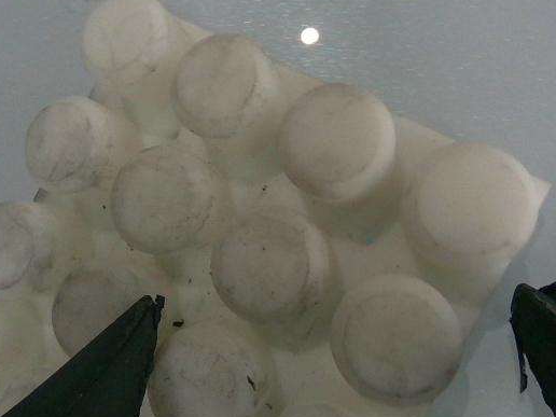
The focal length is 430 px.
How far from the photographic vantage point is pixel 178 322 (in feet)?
0.365

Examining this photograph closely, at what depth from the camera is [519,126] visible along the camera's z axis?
11.4 centimetres

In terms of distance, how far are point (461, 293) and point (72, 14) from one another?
0.160 metres

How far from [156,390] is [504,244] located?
80 millimetres

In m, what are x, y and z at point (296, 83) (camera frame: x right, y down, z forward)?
(0.005, -0.033, 0.113)

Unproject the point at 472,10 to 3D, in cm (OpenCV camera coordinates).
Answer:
(5.6, -5.7, 12.1)

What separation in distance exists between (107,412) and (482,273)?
3.28 inches

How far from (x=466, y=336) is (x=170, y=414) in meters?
0.069

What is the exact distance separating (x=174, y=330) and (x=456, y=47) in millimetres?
110

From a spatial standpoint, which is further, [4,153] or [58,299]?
[4,153]

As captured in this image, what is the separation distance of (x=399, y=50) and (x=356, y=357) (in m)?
0.088

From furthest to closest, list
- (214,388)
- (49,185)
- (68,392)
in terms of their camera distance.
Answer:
1. (49,185)
2. (214,388)
3. (68,392)

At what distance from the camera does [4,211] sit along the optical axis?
118 millimetres

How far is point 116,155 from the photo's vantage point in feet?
0.380

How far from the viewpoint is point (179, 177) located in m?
0.104

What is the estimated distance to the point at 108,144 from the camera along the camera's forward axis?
11.4 centimetres

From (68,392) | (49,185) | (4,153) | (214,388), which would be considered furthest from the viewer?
(4,153)

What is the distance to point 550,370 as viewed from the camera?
8.6 cm

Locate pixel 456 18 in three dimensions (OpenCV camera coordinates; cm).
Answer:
(5.1, -5.5, 12.2)

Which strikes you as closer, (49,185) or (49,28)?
(49,185)

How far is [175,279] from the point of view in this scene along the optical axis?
11.5cm

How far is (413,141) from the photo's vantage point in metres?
0.107

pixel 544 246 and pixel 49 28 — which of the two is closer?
pixel 544 246
